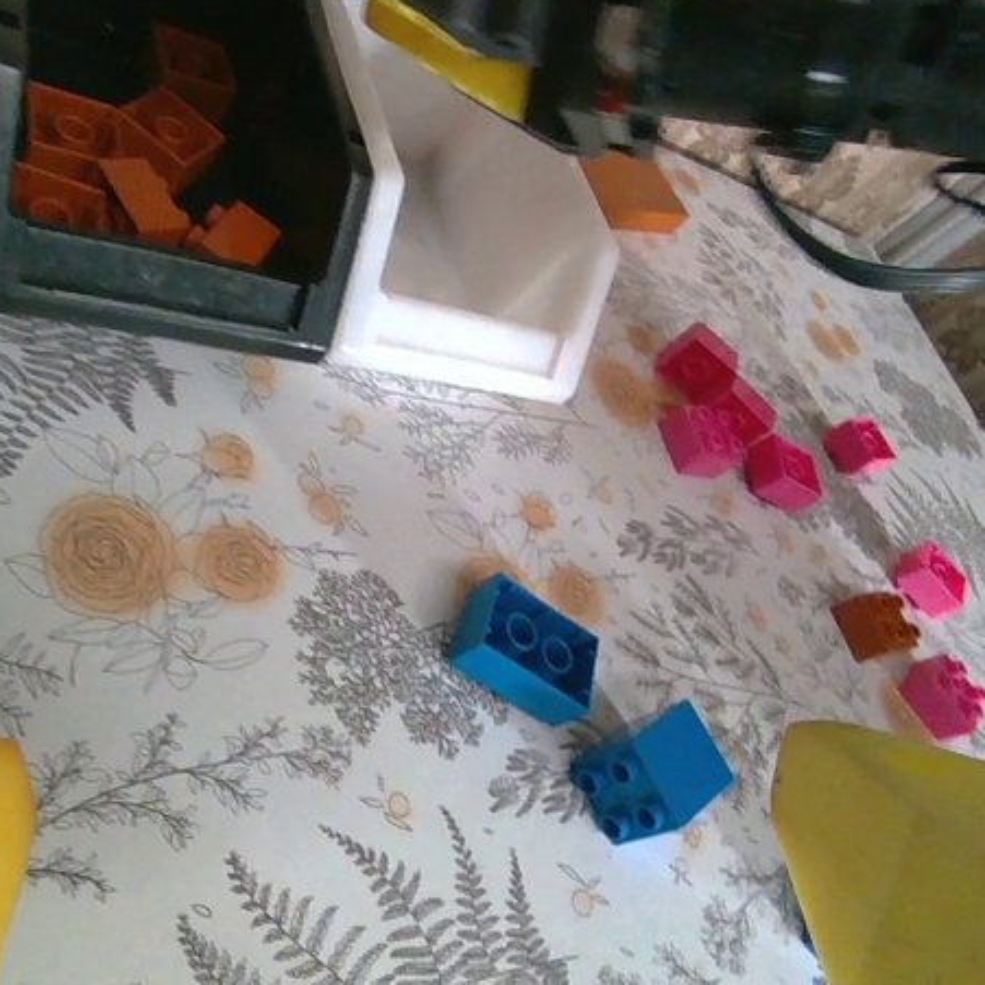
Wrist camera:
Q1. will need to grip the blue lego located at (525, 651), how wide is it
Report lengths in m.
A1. About 0.036 metres, judging by the image.

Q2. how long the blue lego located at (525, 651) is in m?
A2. Looks like 0.052 metres.

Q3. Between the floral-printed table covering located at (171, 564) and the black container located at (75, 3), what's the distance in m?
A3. About 0.238 metres apart.

